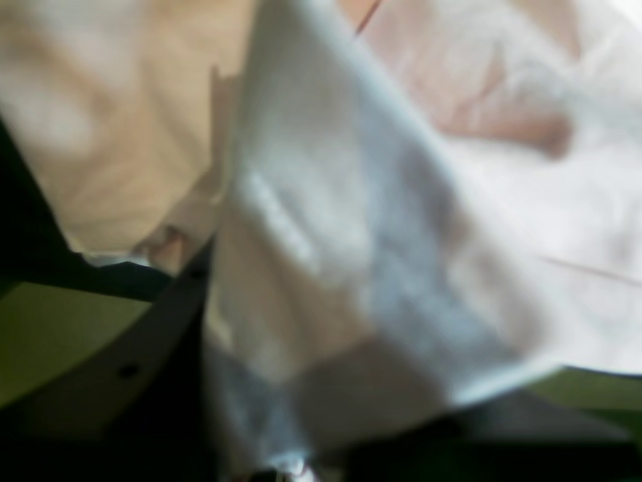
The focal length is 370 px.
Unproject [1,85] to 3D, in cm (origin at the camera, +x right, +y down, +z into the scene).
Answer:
(-13.2, -6.5, 13.7)

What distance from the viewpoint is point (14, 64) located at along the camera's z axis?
5.28 inches

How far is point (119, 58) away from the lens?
137 mm

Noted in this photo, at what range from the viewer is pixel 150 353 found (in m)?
0.06

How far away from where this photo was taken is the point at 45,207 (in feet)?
0.58

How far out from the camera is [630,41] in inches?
5.22

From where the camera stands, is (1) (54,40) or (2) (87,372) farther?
(1) (54,40)

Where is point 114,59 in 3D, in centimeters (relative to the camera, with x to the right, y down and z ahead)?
(-8.2, -7.2, 13.7)

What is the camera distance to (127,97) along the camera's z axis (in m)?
0.14

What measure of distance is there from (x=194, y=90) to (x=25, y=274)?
16.5 cm

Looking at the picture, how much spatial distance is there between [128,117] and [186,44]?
4.0cm

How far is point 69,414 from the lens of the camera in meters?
0.04

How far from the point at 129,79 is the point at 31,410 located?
0.14 meters

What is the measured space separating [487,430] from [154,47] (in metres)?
0.16

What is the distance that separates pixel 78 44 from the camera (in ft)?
0.44

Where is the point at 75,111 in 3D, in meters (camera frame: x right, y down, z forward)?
(-0.104, -0.055, 0.144)

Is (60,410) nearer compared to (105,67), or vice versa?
(60,410)

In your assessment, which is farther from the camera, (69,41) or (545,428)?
(69,41)

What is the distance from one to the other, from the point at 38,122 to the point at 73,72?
1.11 inches

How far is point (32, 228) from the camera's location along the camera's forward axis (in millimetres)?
183

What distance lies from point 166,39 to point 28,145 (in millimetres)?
82
